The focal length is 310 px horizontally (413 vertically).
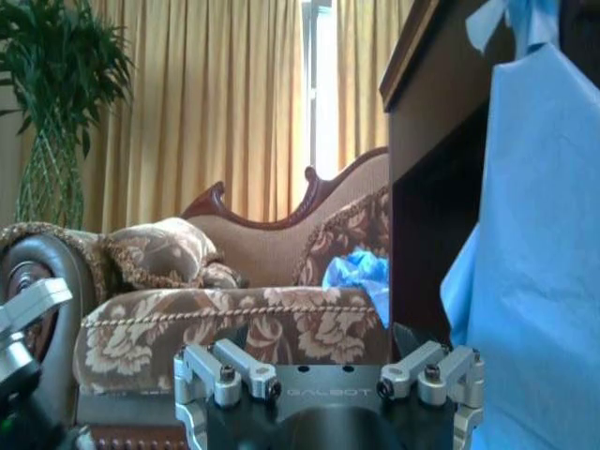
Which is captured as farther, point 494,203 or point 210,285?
point 210,285

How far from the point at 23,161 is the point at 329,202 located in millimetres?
2419

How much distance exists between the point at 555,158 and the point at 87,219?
9.734 ft

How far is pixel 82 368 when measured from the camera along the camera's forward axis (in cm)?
85.2

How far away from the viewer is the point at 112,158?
2.531m

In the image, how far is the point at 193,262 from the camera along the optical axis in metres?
1.212

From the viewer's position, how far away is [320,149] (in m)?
2.485

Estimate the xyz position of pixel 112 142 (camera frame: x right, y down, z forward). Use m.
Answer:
(-1.591, -0.557, 2.528)

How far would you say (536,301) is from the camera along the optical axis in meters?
0.190

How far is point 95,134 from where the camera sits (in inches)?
96.48

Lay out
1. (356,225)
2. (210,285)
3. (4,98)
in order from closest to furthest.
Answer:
(210,285) → (356,225) → (4,98)

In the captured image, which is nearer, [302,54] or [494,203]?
[494,203]

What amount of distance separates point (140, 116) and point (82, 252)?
6.076ft

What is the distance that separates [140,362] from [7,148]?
238.3 cm

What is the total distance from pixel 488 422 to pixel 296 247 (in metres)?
1.564

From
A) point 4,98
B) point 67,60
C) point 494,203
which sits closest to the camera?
point 494,203

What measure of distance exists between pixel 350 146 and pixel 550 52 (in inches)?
91.99

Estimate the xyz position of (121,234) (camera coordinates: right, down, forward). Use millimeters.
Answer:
(-651, 10, 1083)

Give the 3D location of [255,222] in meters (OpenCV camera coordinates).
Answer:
(-0.288, -0.038, 1.834)

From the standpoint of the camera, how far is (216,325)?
34.43 inches

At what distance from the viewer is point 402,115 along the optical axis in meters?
0.531

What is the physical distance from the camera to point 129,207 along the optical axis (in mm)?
2465
